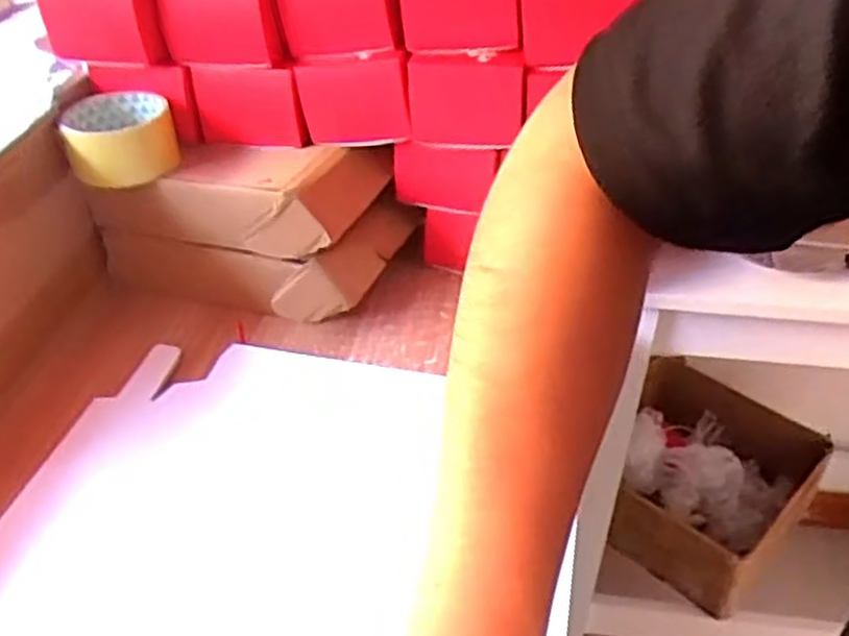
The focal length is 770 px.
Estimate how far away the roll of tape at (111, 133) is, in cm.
61.3
